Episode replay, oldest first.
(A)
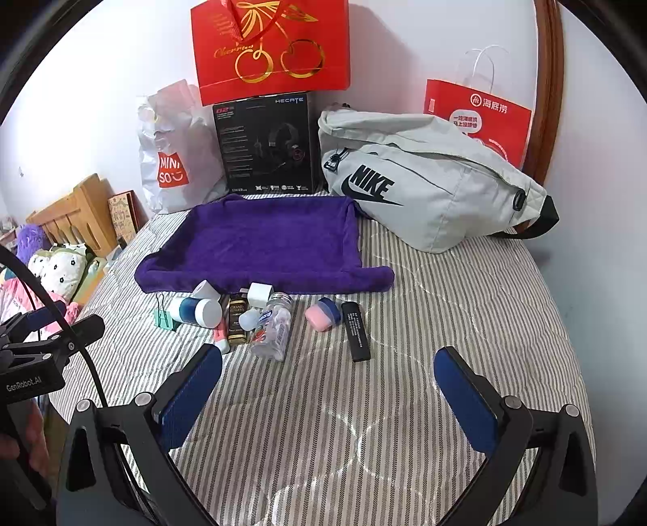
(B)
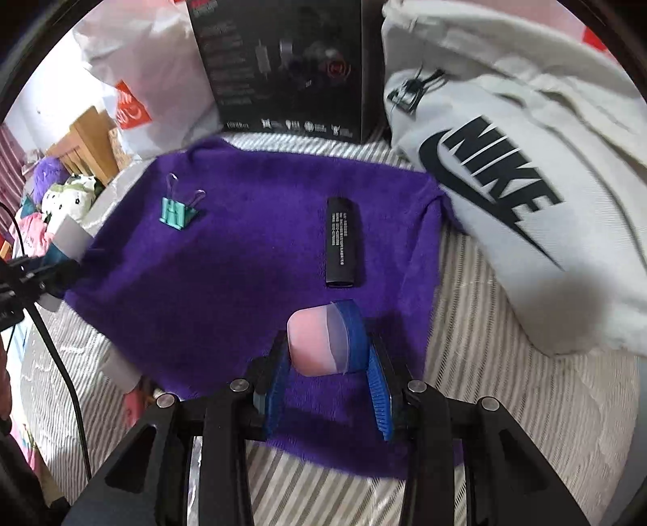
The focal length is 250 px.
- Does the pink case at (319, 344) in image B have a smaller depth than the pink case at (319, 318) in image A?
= yes
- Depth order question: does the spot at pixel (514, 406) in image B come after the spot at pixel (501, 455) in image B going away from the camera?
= yes
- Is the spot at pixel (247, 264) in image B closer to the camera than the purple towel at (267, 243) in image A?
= yes
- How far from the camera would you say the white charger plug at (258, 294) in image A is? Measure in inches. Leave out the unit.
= 12.1
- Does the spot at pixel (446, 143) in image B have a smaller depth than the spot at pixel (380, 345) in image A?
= yes
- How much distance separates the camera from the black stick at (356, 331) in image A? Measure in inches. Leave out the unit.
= 11.2
